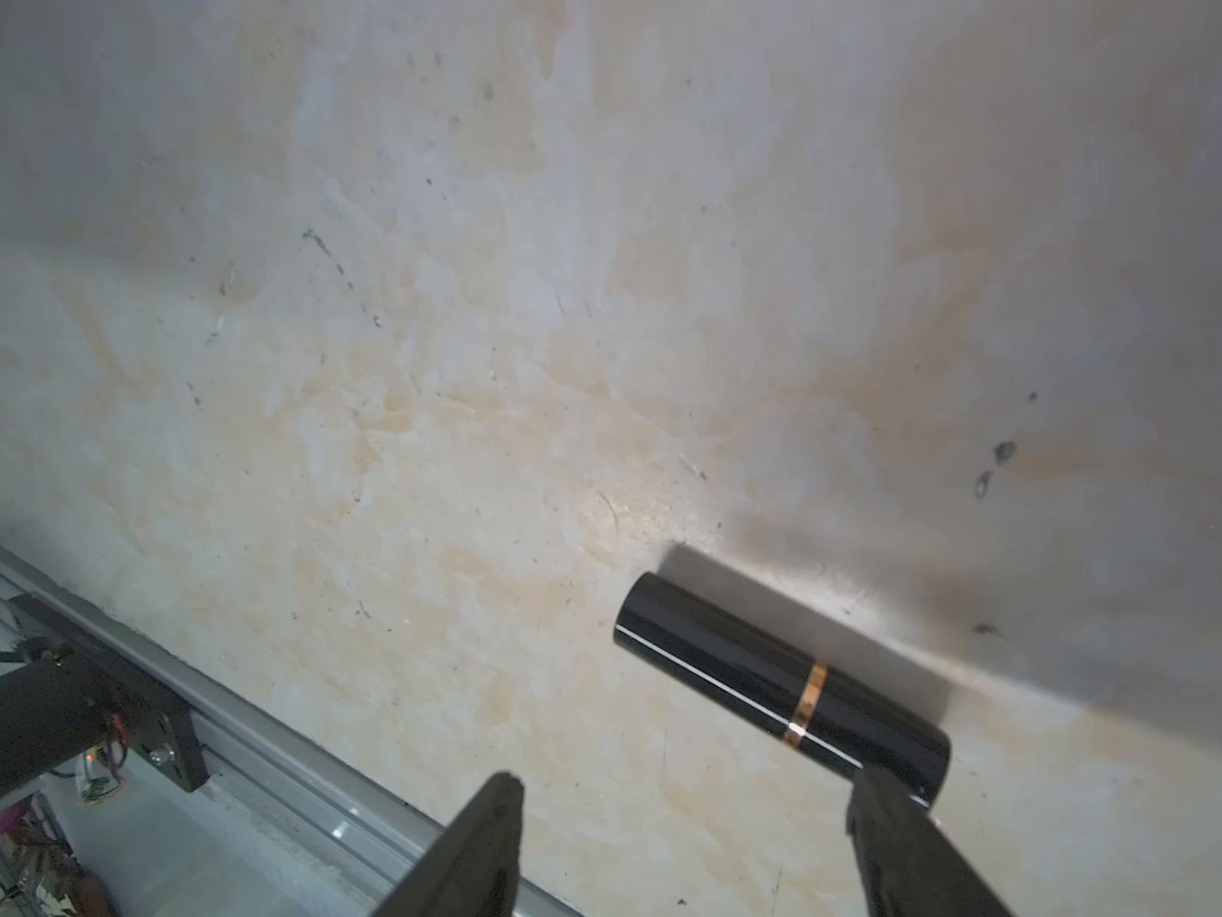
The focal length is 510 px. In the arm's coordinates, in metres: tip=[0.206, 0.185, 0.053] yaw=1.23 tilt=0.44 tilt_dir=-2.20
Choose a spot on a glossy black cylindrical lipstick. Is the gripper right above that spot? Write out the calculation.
Glossy black cylindrical lipstick: at (785, 688)
Going straight down, the gripper lands at: (739, 683)
Gap right in the picture ≈ 0.010 m
Gap up in the picture ≈ 0.001 m
Picture right, in the arm's axes = (cos(yaw), sin(yaw)) = (cos(1.23), sin(1.23)) = (0.334, 0.942)
Picture up, in the arm's axes = (-sin(yaw), cos(yaw)) = (-0.942, 0.334)
Move = gap right × picture right + gap up × picture up = 0.010 × (0.334, 0.942) + 0.001 × (-0.942, 0.334) = (0.002, 0.010) m
New position = tip + move = (0.206, 0.185) + (0.002, 0.010) = (0.208, 0.195) m
Distance to move = √(0.002² + 0.010²) = 0.010 m
Lined up (within 0.02 m)? 0.010 < 0.02, so yes
